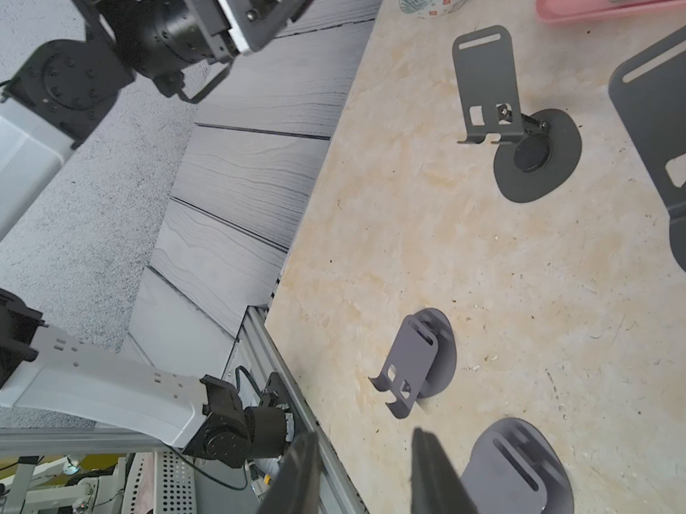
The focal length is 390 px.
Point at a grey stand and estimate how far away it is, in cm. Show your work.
Location: (418, 368)
Edge pixels: (375, 389), (452, 333)
Size in the image = sqrt((452 - 375)^2 + (389 - 333)^2) = 95 px
True size ≈ 10.1 cm
Depth = focal length * true size / size in the image = 390 * 10.1 / 95 = 41.5 cm
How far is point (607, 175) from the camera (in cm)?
30.0
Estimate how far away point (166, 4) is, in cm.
28.7
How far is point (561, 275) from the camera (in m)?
0.308
